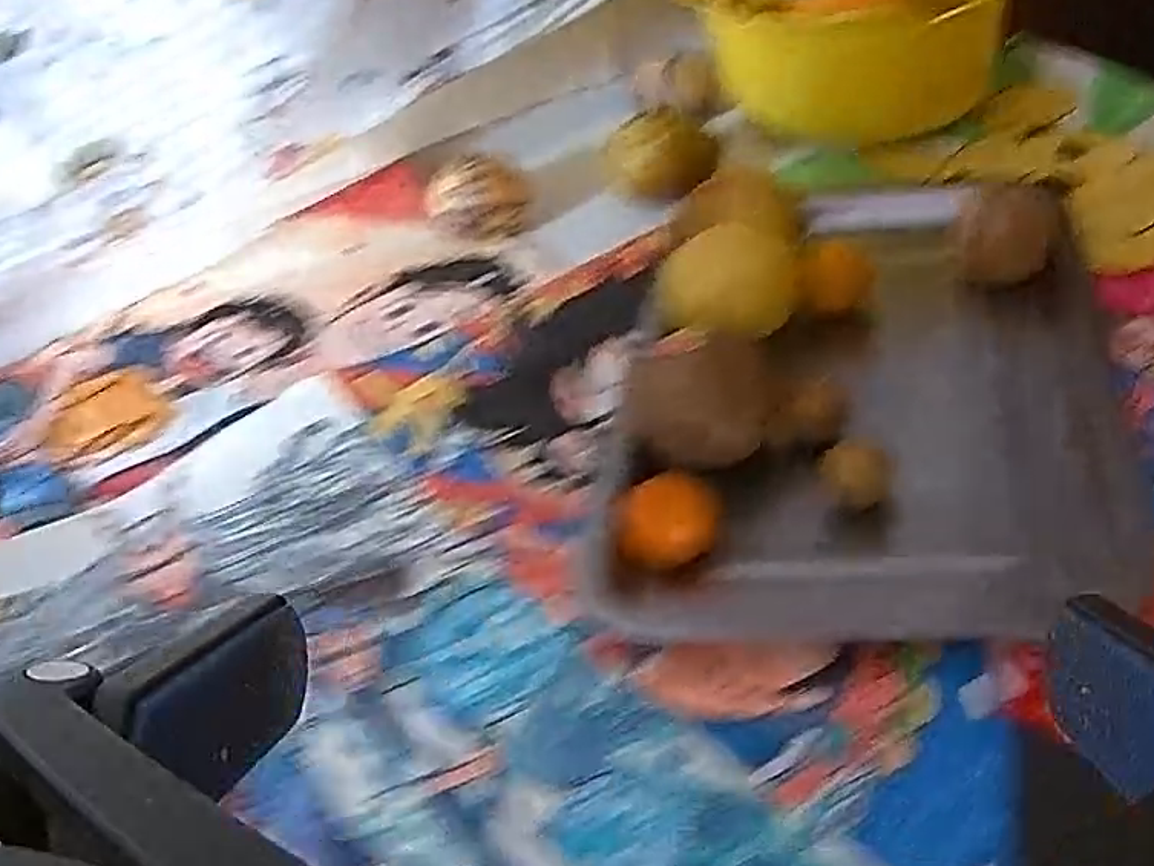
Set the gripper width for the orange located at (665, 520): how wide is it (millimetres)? Maybe 38 mm.
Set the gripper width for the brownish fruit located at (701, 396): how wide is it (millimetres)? Maybe 54 mm.
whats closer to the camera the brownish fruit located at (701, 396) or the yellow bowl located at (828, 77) The brownish fruit is the nearer one.
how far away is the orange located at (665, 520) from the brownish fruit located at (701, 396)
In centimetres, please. Estimated: 5 cm.
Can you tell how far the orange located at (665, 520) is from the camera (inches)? Approximately 16 in.
